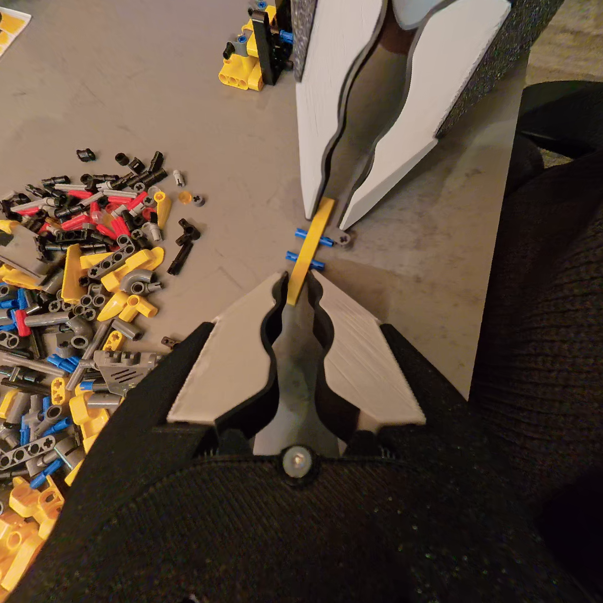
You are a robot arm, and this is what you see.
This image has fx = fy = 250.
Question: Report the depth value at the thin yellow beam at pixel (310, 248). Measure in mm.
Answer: I'd estimate 153 mm.

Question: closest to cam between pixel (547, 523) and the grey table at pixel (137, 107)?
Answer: pixel (547, 523)

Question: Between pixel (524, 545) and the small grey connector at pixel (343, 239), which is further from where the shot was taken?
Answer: I'd go with the small grey connector at pixel (343, 239).

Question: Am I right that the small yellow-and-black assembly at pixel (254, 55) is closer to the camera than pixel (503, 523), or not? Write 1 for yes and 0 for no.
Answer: 0

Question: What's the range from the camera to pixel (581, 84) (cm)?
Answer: Pixel (581, 84) sits about 26.9 cm away.

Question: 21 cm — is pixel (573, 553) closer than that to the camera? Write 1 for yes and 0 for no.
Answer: 1

